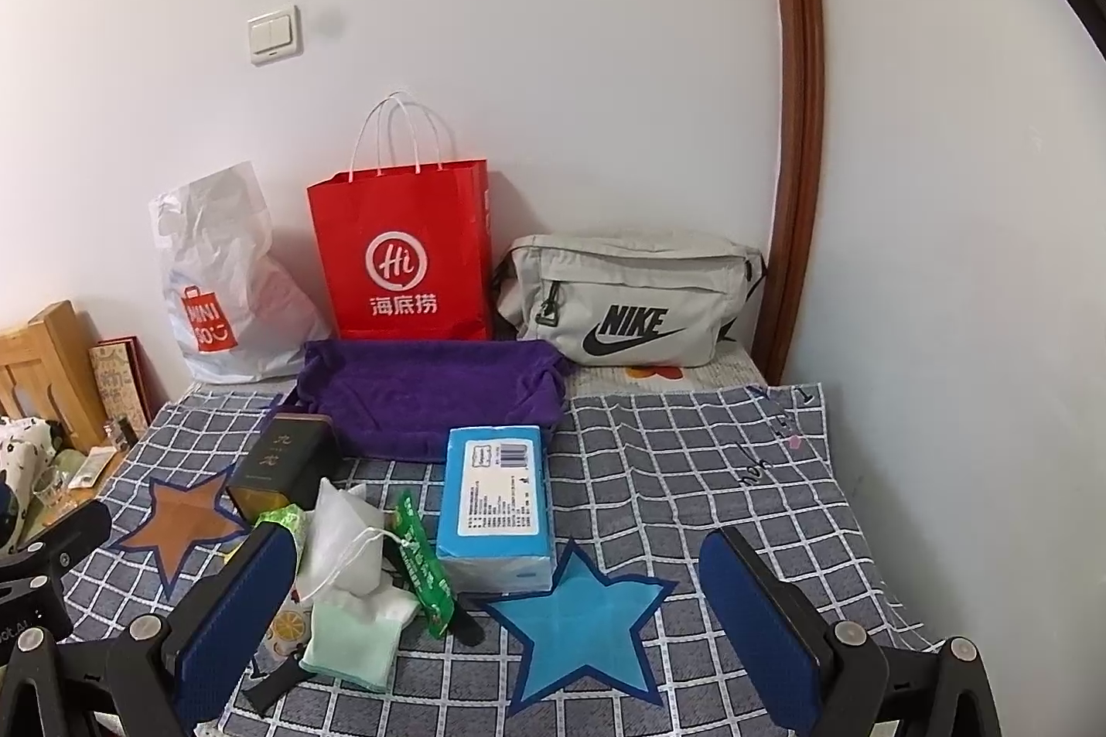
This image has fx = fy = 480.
Of the grey Nike bag near [628, 298] and the blue tissue pack, the more compact one in real life is the blue tissue pack.
To get to the spot where the thin green sachet near [426, 574] is, the grey Nike bag near [628, 298] should go, by the camera's axes, 228 millimetres to the left, 266 millimetres down and 254 millimetres back.
Horizontally in the image, the purple fabric tray near [396, 400] is, relative to the grey Nike bag near [628, 298], to the left.
